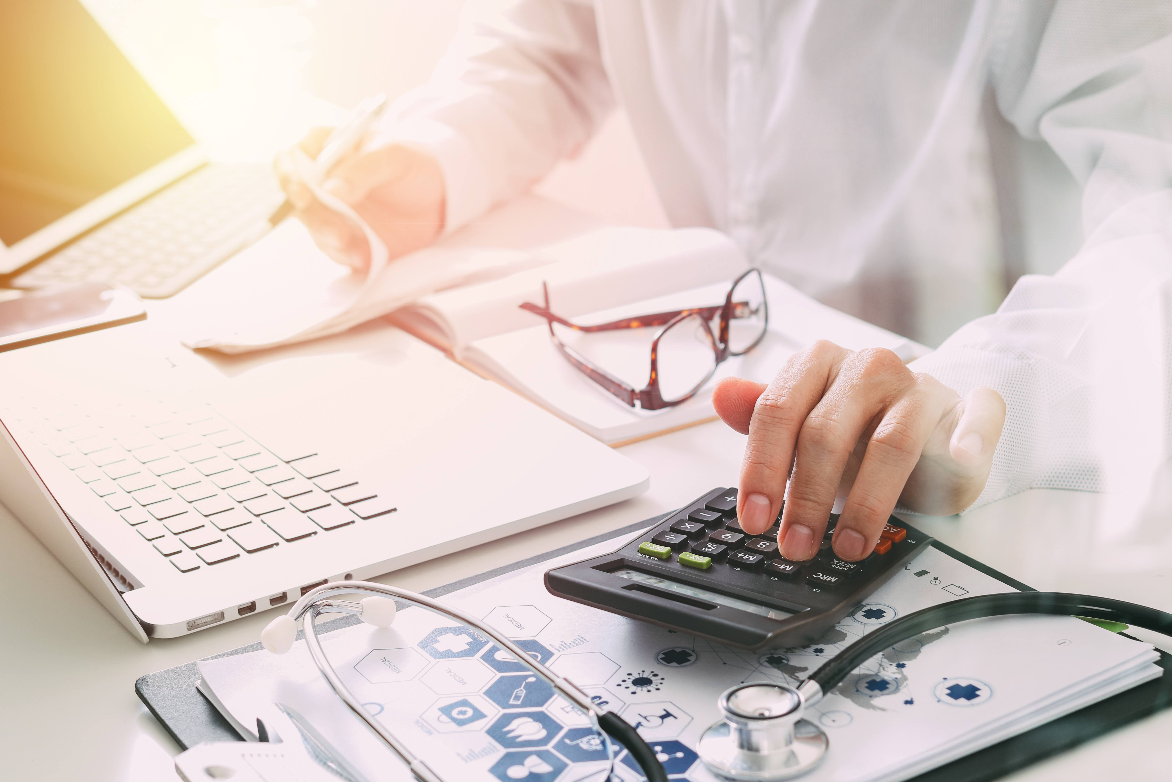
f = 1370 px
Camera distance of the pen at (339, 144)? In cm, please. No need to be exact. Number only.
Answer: 88
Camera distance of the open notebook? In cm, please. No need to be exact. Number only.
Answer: 80
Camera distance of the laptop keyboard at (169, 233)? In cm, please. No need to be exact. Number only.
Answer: 98
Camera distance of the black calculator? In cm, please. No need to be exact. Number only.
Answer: 55
